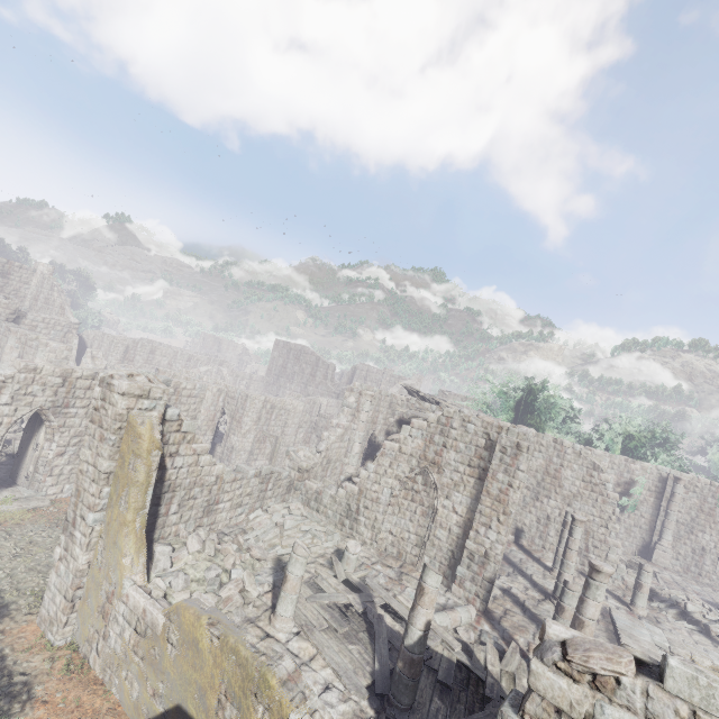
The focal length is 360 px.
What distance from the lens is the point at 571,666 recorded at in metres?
4.89

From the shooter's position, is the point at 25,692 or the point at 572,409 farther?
the point at 572,409

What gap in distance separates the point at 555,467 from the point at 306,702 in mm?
20283

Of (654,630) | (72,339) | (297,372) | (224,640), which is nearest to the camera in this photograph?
(224,640)

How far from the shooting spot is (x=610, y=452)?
3158cm

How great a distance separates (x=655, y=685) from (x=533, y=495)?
1981 centimetres

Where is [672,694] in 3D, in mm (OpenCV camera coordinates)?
(3831, 4107, 4402)

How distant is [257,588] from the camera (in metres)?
11.5

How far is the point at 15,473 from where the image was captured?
55.8 feet

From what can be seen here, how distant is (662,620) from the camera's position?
1702 cm

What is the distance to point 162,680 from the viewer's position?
8000 mm

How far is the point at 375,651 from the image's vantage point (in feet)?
31.9

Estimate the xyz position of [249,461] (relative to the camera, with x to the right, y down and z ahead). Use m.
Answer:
(-8.62, 8.00, 28.28)

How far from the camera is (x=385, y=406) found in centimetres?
2641

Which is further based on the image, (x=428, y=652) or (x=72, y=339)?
(x=72, y=339)

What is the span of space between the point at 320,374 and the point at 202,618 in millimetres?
42116

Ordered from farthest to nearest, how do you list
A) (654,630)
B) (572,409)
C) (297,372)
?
(297,372)
(572,409)
(654,630)

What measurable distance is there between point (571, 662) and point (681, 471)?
32202mm

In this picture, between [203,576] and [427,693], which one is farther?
[203,576]

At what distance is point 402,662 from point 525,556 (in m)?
15.3

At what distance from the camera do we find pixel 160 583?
10.0 m

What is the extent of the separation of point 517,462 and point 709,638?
13377 mm

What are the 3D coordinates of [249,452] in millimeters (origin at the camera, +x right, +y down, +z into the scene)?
(-8560, 7243, 28094)
